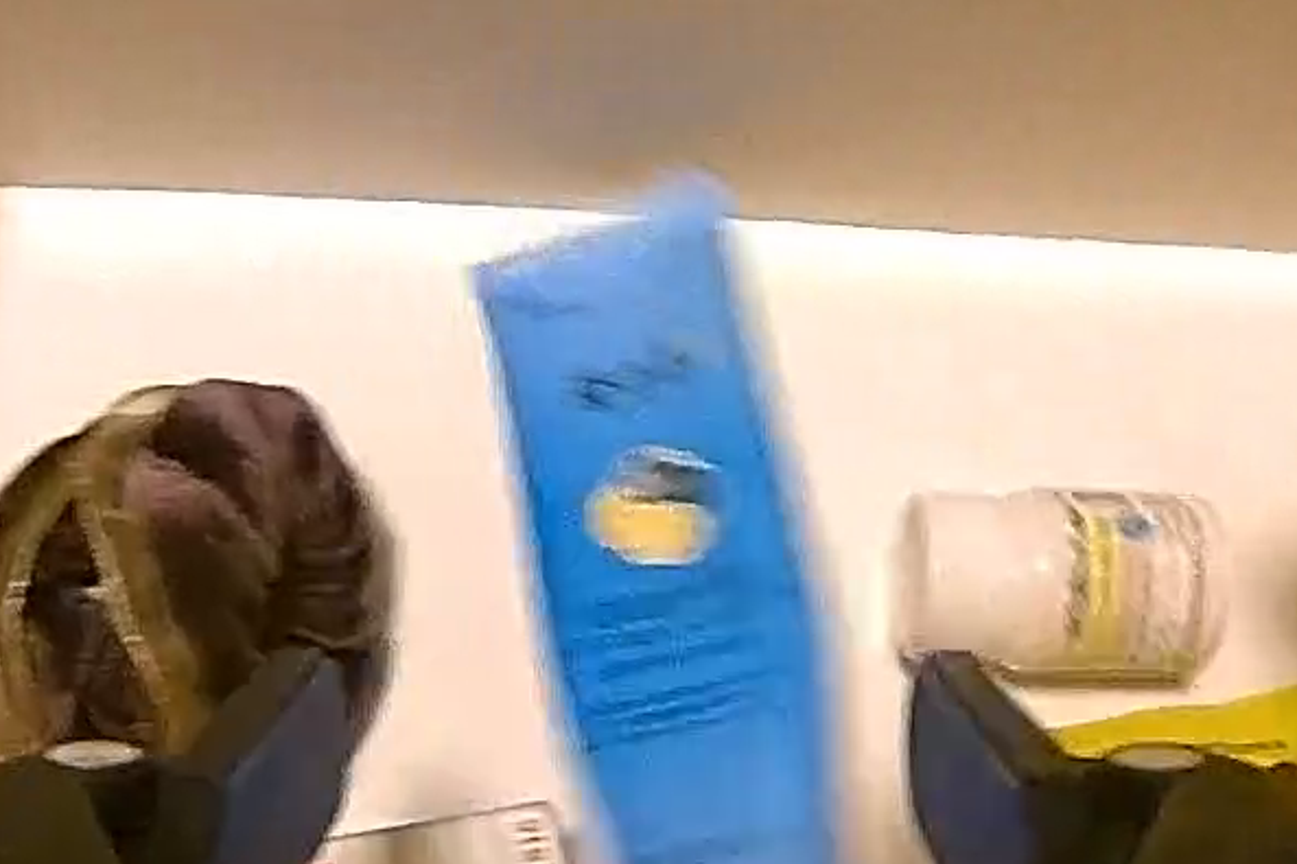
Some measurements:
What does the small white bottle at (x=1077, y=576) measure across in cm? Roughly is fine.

It's about 3 cm across.

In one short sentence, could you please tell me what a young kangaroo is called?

A young kangaroo is called a joey.

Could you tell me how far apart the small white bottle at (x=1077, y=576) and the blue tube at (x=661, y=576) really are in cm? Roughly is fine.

Roughly 6 cm in a straight line.

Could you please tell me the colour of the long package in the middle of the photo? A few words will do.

Bright blue

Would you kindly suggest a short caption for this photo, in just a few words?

Gripper facing assorted items

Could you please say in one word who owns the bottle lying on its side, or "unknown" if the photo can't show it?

Unknown

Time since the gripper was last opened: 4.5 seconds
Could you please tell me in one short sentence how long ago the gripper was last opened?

The gripper was last opened 4.5 seconds ago.

